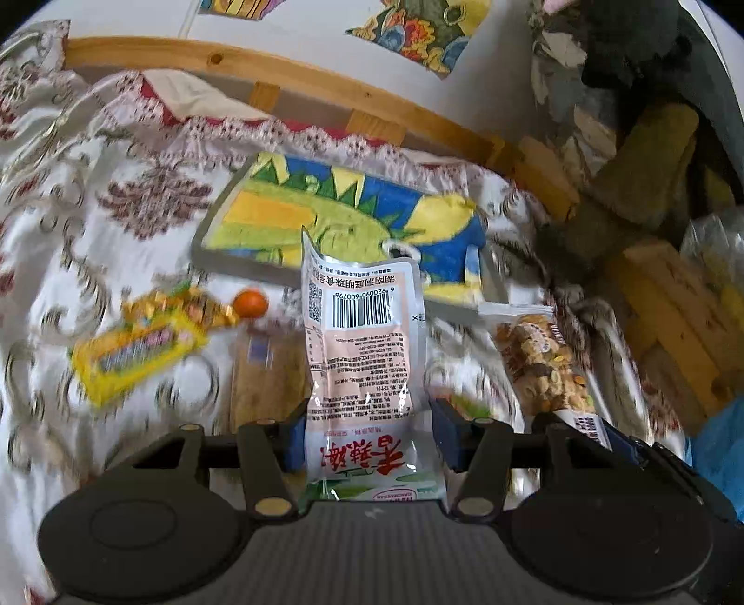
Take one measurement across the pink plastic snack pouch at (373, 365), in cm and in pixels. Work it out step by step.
Actual size ≈ 5.4 cm
Endpoints: (309, 367), (425, 365)
Apparent size = √((425 - 309)² + (367 - 365)²) = 116 px
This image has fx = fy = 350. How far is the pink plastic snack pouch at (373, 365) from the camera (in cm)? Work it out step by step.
Depth = focal length × actual size / apparent size = 350 × 5.4 / 116 = 16.3 cm
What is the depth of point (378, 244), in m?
0.441
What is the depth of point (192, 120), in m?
0.432
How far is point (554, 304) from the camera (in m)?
0.461
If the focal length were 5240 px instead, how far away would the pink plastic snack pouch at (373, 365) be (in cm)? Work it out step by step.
Depth = focal length × actual size / apparent size = 5240 × 5.4 / 116 = 243.9 cm
